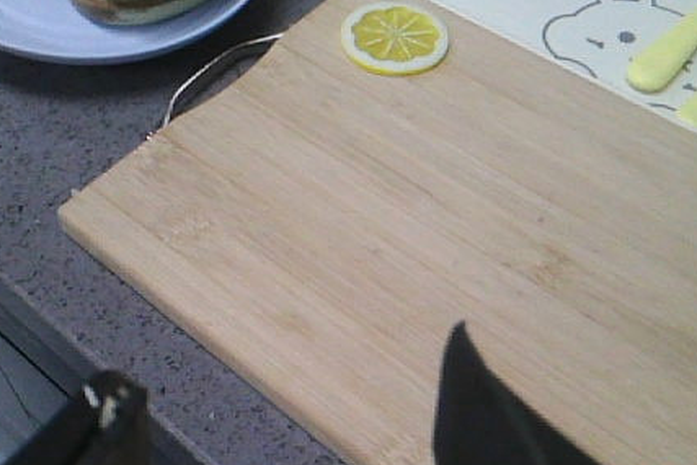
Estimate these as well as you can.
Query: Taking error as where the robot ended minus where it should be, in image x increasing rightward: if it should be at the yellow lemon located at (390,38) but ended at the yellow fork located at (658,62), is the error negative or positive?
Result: positive
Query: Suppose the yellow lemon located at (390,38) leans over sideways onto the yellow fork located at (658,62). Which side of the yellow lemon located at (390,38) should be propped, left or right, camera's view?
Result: right
